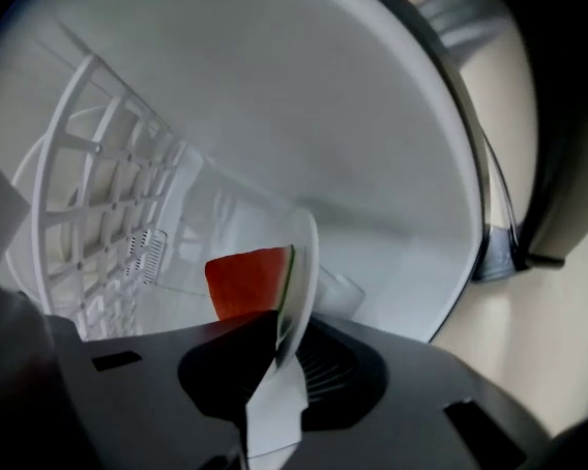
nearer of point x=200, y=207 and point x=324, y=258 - point x=324, y=258
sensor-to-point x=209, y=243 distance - 20 cm
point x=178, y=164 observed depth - 16 cm
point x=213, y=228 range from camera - 20 cm
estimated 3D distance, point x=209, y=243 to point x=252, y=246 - 6 cm
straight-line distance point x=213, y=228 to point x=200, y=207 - 3 cm
